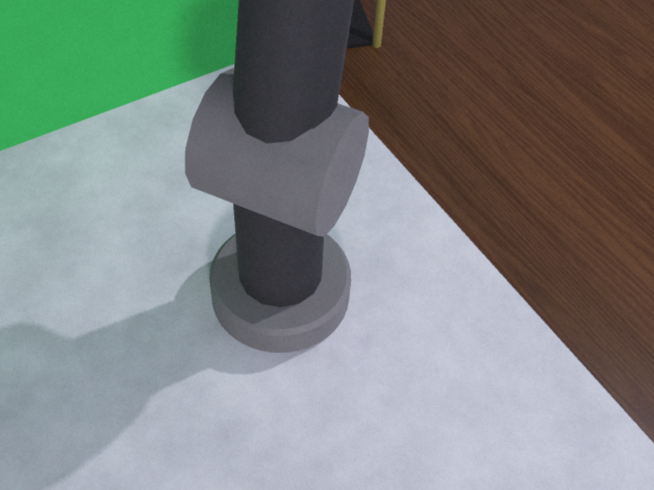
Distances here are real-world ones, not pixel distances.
The estimated distance from pixel column 294, row 63 to pixel column 315, row 255 is 18.7 cm.
The distance between the camera and pixel column 536, row 70 comes out to 207.5 cm.
In this image, the depth of pixel column 164, row 85 is roughly 88.4 cm.
Seen from the camera, pixel column 361, row 4 lies at a depth of 218.9 cm.
Seen from the camera, pixel column 244, row 119 lies at a depth of 54.7 cm.
The distance from pixel column 536, row 70 to pixel column 244, row 119 is 166.9 cm.
Along the camera's viewing axis, pixel column 294, row 63 is 50.9 cm out.
